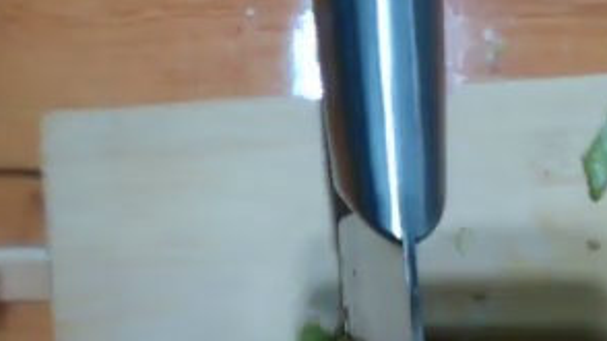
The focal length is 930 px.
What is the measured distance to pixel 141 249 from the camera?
1.061ft

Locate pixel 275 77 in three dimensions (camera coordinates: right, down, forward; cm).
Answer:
(-1.0, -3.4, 33.9)

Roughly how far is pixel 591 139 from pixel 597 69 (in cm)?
3.1

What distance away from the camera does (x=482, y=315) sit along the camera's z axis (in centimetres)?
31.9

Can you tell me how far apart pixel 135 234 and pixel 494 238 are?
0.122 metres

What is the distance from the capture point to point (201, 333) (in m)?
0.322

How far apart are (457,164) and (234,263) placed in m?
0.082

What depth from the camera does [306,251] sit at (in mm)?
321

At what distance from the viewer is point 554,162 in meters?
0.318

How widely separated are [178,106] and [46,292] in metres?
0.083

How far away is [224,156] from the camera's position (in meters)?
0.322

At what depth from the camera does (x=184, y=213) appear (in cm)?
32.3

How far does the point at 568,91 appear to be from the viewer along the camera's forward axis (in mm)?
317

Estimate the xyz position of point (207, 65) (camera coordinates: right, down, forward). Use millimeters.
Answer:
(-35, -39, 340)

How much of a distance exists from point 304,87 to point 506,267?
93 mm

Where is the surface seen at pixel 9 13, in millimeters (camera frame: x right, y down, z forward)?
(-111, -59, 344)

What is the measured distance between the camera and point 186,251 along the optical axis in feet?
1.059

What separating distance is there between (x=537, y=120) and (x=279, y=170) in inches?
3.39
